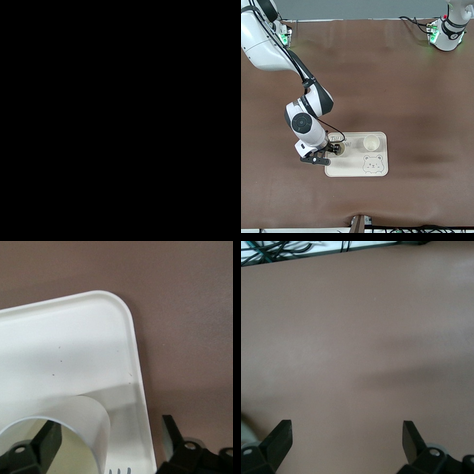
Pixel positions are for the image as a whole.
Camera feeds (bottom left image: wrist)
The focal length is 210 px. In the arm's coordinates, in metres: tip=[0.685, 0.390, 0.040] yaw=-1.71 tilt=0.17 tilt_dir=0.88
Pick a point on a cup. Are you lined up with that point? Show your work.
Cup: pixel (78, 418)
Going straight down, the gripper lands at: (119, 406)
Offset right in the picture ~ -0.021 m
Offset up in the picture ~ 0.007 m, after correcting for the viewing angle (in raw pixels, the point is below the landing spot)
Picture right, in the arm's axes = (cos(yaw), sin(yaw)) = (cos(-1.71), sin(-1.71)) = (-0.139, -0.990)
Picture up, in the arm's axes = (-sin(yaw), cos(yaw)) = (0.990, -0.139)
Move = offset right * picture right + offset up * picture up = -0.021 * (-0.139, -0.990) + 0.007 * (0.990, -0.139) = (0.010, 0.020) m
Goal = tip + move = (0.685, 0.390) + (0.010, 0.020) = (0.695, 0.410) m
Distance to move = sqrt(0.010**2 + 0.020**2) = 0.022 m
Lined up (within 0.02 m)? 0.022 >= 0.02, so no
